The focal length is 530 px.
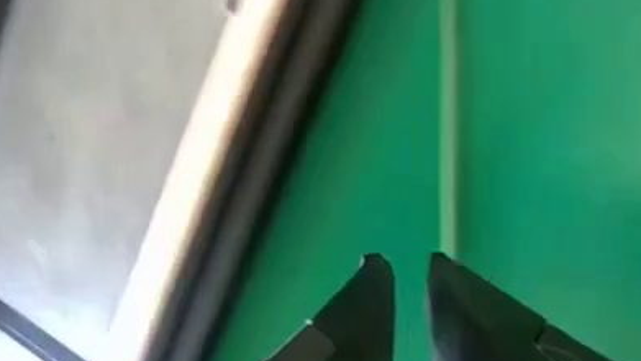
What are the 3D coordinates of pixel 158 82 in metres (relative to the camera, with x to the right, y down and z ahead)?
(-0.346, -0.209, 1.173)

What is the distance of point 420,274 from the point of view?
168mm

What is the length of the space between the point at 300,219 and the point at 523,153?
0.07m

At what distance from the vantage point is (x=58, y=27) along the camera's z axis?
124.8 centimetres

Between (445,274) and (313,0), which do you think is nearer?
(445,274)

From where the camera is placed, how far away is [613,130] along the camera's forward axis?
0.14m

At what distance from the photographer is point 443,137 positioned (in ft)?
0.53

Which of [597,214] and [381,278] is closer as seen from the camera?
[381,278]

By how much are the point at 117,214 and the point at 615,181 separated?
121.5cm

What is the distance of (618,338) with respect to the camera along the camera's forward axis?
148mm

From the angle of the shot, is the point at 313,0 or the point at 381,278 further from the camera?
the point at 313,0

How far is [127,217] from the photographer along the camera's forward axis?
4.014ft

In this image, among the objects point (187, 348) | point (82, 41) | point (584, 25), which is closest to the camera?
point (584, 25)

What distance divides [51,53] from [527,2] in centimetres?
131.8

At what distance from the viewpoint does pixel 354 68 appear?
170 millimetres

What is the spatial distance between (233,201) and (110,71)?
114.9 centimetres

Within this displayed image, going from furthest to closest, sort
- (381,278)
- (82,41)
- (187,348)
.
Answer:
1. (82,41)
2. (187,348)
3. (381,278)

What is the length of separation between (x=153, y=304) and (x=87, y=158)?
1.17 m

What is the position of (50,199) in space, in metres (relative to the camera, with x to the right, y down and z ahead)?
(-0.630, 0.045, 1.292)

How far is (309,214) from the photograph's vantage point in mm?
179

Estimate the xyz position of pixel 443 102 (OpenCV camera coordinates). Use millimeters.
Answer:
(38, -24, 161)

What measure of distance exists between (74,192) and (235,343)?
3.933 feet

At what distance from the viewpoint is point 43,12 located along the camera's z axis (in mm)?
1258
